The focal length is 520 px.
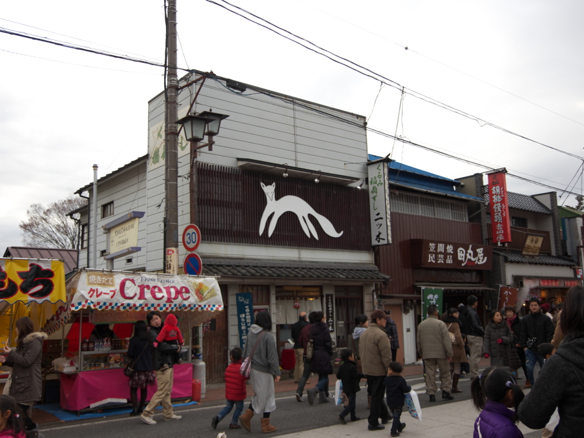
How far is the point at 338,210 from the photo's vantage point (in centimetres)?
1817

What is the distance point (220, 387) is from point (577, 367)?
12.2 meters

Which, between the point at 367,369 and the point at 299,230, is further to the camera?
the point at 299,230

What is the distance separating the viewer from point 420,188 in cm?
2118

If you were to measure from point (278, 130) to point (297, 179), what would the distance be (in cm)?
171

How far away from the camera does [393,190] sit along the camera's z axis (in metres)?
20.4

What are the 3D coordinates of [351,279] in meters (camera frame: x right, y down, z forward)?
(1.94, 1.96, 17.01)

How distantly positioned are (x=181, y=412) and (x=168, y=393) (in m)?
1.07

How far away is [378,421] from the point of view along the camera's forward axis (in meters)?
8.61

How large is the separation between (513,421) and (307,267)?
12973 mm

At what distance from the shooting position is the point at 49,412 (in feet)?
33.4

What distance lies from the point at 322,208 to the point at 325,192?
2.04 ft

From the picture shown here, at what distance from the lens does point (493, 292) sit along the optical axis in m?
23.5

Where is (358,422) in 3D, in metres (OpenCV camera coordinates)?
(1.13, 3.45, 8.91)

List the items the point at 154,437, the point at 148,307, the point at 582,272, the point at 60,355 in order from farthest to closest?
the point at 582,272 > the point at 60,355 > the point at 148,307 > the point at 154,437

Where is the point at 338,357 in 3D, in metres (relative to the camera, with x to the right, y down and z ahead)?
(1.51, 4.54, 17.16)

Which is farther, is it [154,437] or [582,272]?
[582,272]

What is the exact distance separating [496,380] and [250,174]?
12797 mm

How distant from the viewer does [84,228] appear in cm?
2336

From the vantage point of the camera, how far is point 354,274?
1739 centimetres

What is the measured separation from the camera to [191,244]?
1123cm

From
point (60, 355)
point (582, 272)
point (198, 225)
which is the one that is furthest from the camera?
point (582, 272)

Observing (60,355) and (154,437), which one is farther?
(60,355)
